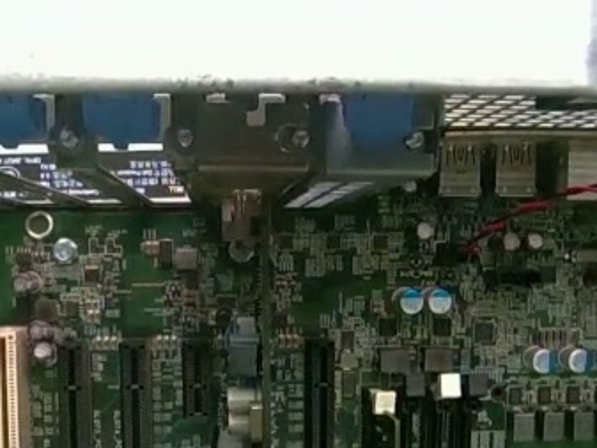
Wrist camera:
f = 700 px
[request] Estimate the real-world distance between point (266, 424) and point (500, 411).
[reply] I'd say 10.8 cm.
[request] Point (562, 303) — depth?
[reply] About 24.5 cm from the camera.
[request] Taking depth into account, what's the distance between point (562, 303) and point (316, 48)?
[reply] The distance is about 18.8 cm.
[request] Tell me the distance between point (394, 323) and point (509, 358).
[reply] It comes to 4.2 cm.
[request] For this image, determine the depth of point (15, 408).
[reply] 21.3 cm.
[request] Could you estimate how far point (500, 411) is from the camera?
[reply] The depth is 24.0 cm.
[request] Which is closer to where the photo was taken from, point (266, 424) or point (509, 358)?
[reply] Point (266, 424).
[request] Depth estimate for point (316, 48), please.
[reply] 8.6 cm or so.
